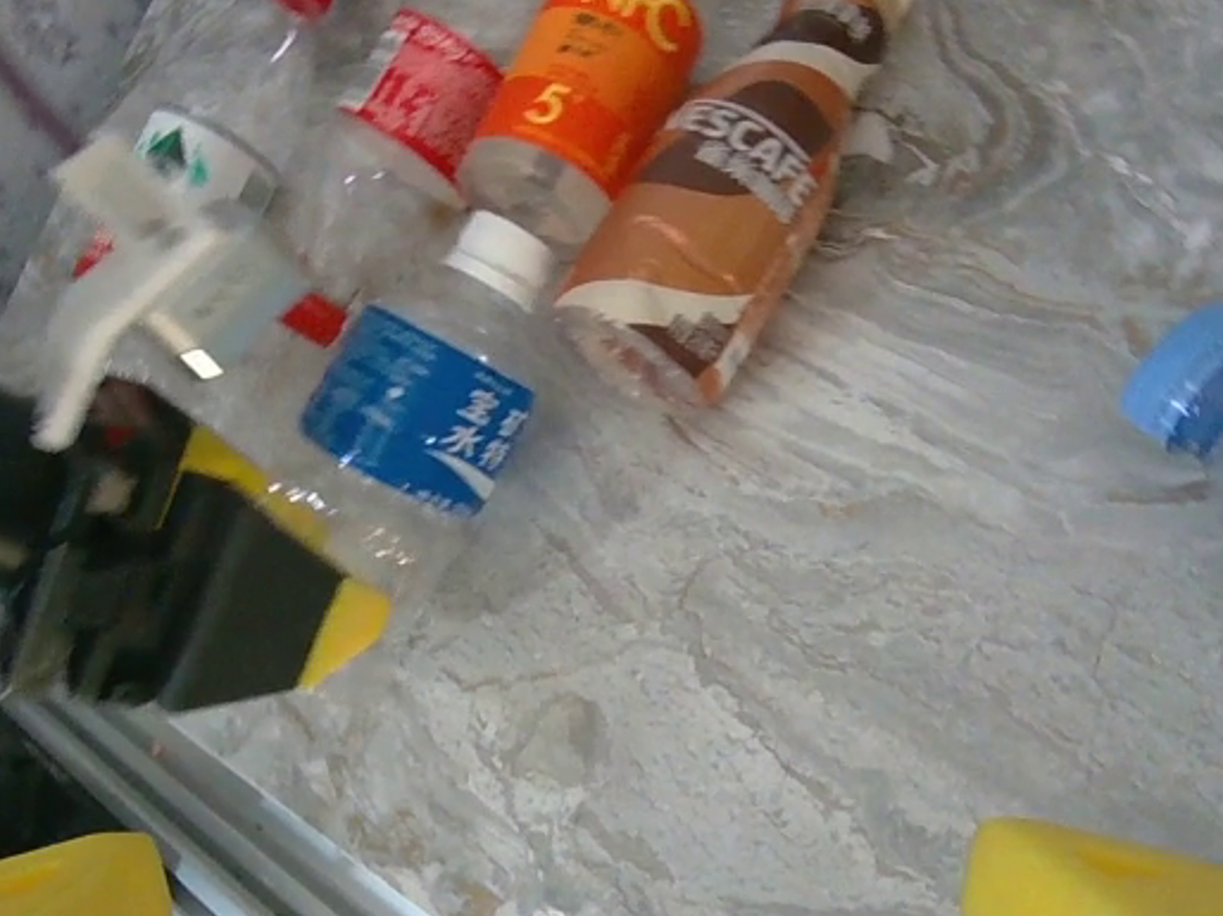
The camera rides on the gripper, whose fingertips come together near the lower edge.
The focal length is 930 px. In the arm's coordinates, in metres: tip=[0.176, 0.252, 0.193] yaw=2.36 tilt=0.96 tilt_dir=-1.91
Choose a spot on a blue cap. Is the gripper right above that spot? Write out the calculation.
Blue cap: at (1214, 360)
Where the gripper would land: (933, 886)
Gap right in the picture ≈ 0.083 m
Gap up in the picture ≈ 0.099 m
Picture right, in the arm's axes = (cos(yaw), sin(yaw)) = (cos(2.36), sin(2.36)) = (-0.710, 0.704)
Picture up, in the arm's axes = (-sin(yaw), cos(yaw)) = (-0.704, -0.710)
Move = gap right × picture right + gap up × picture up = 0.083 × (-0.710, 0.704) + 0.099 × (-0.704, -0.710) = (-0.129, -0.012) m
Goal = tip + move = (0.176, 0.252) + (-0.129, -0.012) = (0.047, 0.240) m
Distance to move = √((-0.129)² + (-0.012)²) = 0.130 m
Lined up (within 0.02 m)? 0.130 ≥ 0.02, so no
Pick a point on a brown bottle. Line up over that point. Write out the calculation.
Brown bottle: at (681, 277)
Where the gripper would land: (933, 886)
Gap right in the picture ≈ -0.028 m
Gap up in the picture ≈ 0.157 m
Picture right, in the arm's axes = (cos(yaw), sin(yaw)) = (cos(2.36), sin(2.36)) = (-0.710, 0.704)
Picture up, in the arm's axes = (-sin(yaw), cos(yaw)) = (-0.704, -0.710)
Move = gap right × picture right + gap up × picture up = -0.028 × (-0.710, 0.704) + 0.157 × (-0.704, -0.710) = (-0.091, -0.131) m
Goal = tip + move = (0.176, 0.252) + (-0.091, -0.131) = (0.085, 0.121) m
Distance to move = √((-0.091)² + (-0.131)²) = 0.160 m
Lined up before moving (within 0.02 m)? 0.160 ≥ 0.02, so no
